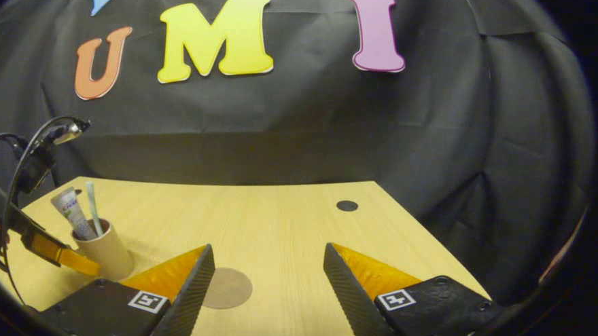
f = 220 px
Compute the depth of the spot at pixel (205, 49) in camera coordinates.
49.7cm
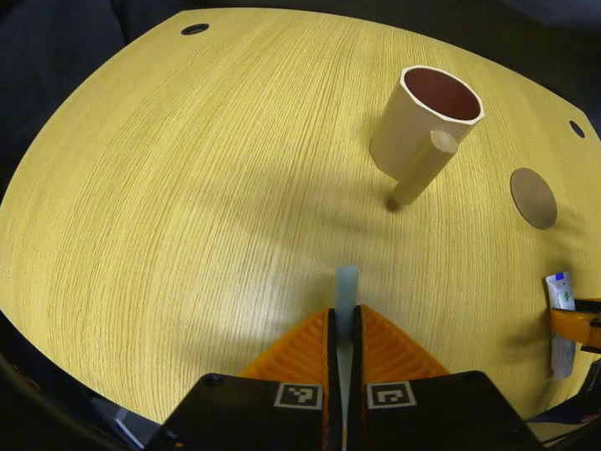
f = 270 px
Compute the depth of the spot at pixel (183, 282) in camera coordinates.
19.3cm
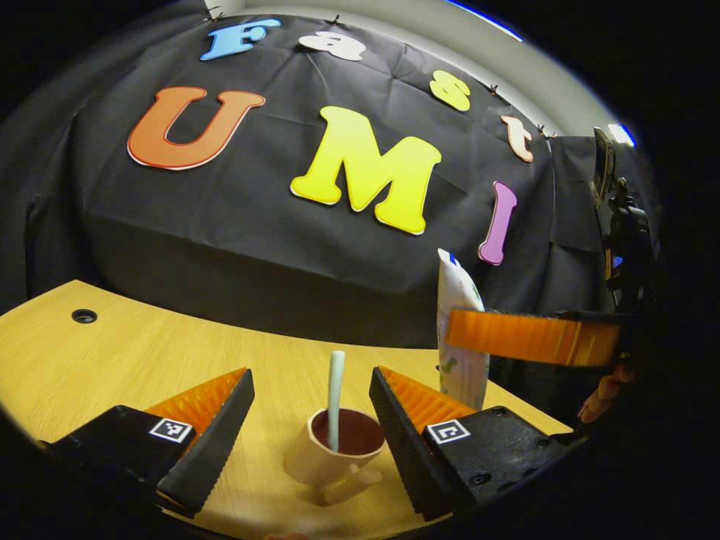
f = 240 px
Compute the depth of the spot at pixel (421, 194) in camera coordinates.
57.4cm
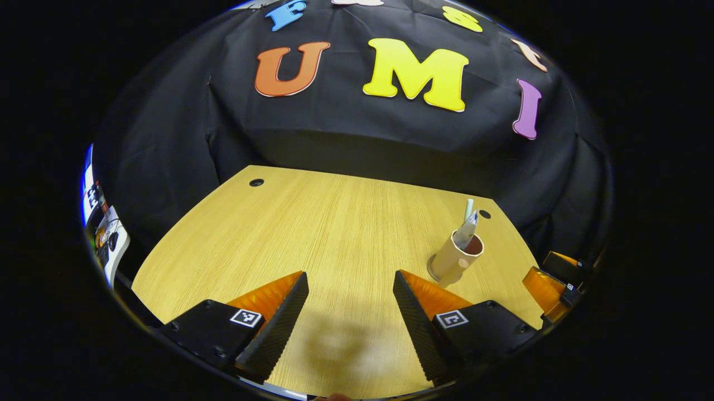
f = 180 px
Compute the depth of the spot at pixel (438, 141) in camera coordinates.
49.2cm
